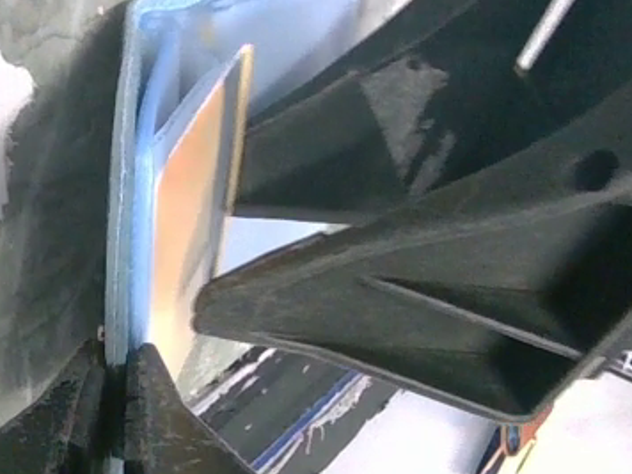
Input: Estimate how far from the lens pixel (615, 286) is. Report lengths in centimetres. Reply in plain English.
Output: The depth is 16.8 cm.
Input: Is the distance from the camera to pixel (201, 284) greater than the distance to pixel (132, 297)? Reply YES or NO.
Output: YES
Input: what depth is pixel (222, 316) at
Report lengths in centimetres. Reply in plain English.
Output: It's roughly 16.1 cm from the lens.
Input: Can you tell how far pixel (189, 20) is from the camera? Report lengths in centimetres. Reply in plain English.
Output: 17.8 cm.
Input: Straight-line distance, pixel (615, 286) to pixel (132, 297)? Report lengths in centimetres. Reply in plain English.
Output: Looks like 9.8 cm.
Input: What's the depth to pixel (320, 323)? Report lengths in centimetres. Reply in plain English.
Output: Maybe 16.9 cm.
Input: What's the distance to pixel (497, 277) from the camera position? Report lengths in centimetres. Reply in plain English.
Output: Maybe 17.3 cm.
